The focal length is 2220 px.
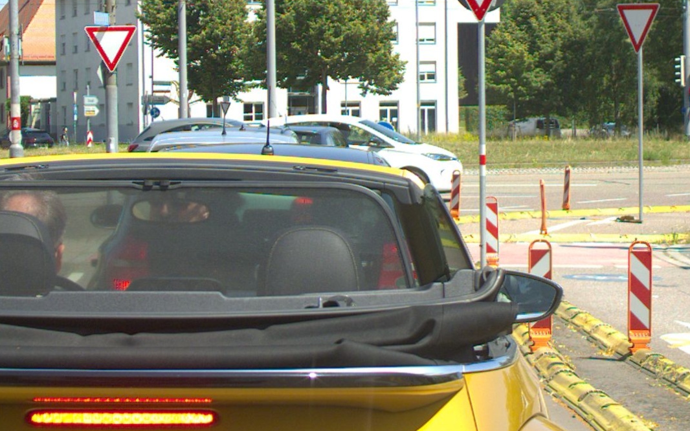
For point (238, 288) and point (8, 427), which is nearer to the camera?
point (8, 427)

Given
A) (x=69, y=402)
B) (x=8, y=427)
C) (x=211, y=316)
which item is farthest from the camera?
(x=211, y=316)

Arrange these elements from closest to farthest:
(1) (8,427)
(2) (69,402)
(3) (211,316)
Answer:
(1) (8,427), (2) (69,402), (3) (211,316)

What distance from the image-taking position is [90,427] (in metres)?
3.31

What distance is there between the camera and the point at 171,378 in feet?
12.1

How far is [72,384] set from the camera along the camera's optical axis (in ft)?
11.8

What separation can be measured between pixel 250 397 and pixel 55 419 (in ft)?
1.12

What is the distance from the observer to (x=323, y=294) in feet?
15.2

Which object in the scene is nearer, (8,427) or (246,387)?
(8,427)

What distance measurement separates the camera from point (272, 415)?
10.8 feet

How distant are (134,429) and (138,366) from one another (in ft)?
1.16

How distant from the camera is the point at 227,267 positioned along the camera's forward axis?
464 cm

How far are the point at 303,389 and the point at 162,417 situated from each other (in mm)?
327

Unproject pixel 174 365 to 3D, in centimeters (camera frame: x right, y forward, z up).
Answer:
(-28, 363, -24)

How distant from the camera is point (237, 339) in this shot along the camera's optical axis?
3.85m

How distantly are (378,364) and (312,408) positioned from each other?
0.13 m

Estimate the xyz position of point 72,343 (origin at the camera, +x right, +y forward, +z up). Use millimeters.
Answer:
(-463, 3773, -216)

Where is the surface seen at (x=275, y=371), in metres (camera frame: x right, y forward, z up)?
(-0.12, 3.67, -0.26)

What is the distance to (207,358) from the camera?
3.73 metres

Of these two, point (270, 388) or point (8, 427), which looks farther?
point (270, 388)

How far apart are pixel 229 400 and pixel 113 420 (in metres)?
0.20

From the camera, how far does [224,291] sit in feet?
15.1

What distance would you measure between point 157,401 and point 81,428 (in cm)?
30
